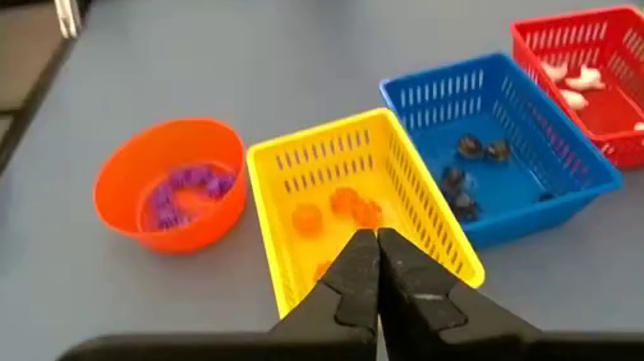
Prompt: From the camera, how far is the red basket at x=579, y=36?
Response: Looks like 37.3 centimeters.

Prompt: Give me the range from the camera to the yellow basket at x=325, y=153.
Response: 31.9 centimeters from the camera.

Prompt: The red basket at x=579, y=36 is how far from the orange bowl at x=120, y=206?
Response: Around 42.7 centimeters.

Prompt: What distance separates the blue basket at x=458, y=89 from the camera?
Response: About 35.1 centimeters.

